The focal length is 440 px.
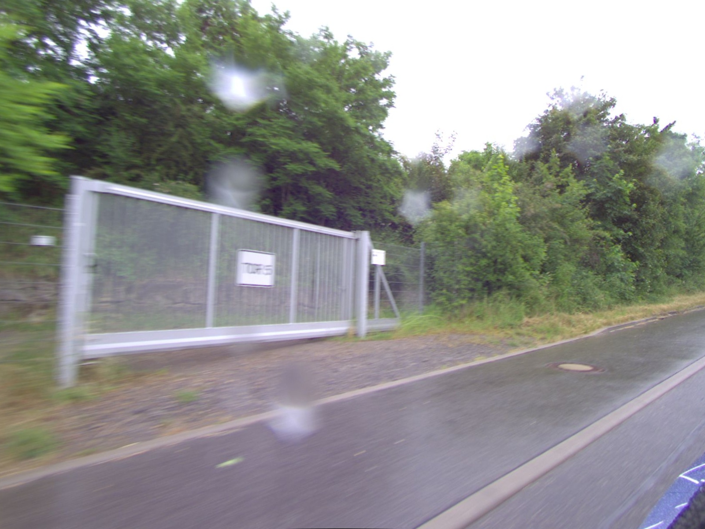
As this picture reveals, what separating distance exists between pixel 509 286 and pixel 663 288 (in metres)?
11.2

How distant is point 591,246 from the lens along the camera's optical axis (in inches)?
600

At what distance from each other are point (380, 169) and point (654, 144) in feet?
46.0

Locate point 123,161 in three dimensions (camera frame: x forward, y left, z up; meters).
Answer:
(11.37, 6.04, 2.62)

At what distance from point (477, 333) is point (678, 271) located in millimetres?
17269

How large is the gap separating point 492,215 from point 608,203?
5476 mm

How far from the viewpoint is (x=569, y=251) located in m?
13.0

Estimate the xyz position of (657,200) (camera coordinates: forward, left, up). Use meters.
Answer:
(17.25, -11.83, 2.39)

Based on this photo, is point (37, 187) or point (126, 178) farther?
point (126, 178)

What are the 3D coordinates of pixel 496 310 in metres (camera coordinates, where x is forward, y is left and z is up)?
(10.67, -3.48, -1.06)

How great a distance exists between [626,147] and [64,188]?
1967 centimetres

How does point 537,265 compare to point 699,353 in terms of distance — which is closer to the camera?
point 699,353

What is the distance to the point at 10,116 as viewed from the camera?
4.22m

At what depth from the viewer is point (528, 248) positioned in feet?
37.3

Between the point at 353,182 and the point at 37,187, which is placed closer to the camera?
the point at 37,187

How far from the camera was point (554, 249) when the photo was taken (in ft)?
40.3

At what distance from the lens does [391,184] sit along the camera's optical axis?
16.5 m

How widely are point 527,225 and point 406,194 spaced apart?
742cm

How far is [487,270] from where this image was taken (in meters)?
11.2

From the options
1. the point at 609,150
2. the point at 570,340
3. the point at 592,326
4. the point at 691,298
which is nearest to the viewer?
the point at 570,340

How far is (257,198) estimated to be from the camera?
633 inches

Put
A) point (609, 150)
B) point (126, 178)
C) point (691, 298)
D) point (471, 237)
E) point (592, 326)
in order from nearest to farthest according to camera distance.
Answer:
point (592, 326) < point (471, 237) < point (126, 178) < point (609, 150) < point (691, 298)

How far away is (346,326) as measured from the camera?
8902mm
